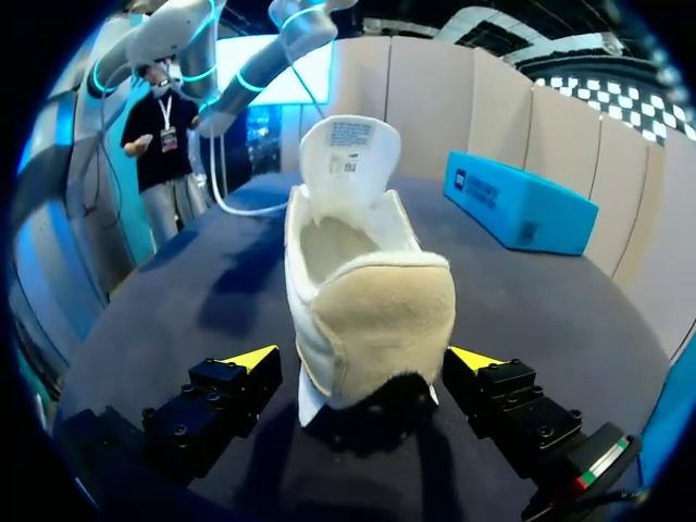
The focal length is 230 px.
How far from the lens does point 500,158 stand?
5.141 ft

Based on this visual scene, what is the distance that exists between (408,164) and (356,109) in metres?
0.638

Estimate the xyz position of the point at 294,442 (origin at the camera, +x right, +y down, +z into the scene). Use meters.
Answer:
(-0.045, 0.112, 0.111)

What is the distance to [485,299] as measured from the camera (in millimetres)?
243

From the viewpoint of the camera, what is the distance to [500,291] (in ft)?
0.843

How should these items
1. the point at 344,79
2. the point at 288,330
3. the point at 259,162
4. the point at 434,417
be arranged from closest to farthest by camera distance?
the point at 434,417 < the point at 288,330 < the point at 344,79 < the point at 259,162

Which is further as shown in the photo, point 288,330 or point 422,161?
point 422,161

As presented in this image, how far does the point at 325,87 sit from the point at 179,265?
1.756 metres

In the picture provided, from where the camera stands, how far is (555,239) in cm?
35.8

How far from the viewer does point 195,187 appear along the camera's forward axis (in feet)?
3.299

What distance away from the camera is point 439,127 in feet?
4.811

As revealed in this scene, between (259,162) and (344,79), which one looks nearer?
(344,79)

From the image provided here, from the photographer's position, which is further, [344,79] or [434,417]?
[344,79]

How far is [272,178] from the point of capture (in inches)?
28.52

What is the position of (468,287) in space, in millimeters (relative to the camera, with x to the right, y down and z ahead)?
(129, 25, 261)

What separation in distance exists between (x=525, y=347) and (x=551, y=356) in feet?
0.123

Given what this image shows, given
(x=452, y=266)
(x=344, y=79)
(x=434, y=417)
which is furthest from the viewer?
(x=344, y=79)

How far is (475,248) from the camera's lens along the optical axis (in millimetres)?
355

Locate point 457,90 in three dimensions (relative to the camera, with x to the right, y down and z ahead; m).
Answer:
(0.719, -1.358, 1.260)

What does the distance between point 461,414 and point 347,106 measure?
199.0cm

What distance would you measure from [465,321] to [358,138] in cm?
19.5

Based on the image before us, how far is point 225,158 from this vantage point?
153.2 cm

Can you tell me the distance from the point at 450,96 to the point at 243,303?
1909 mm
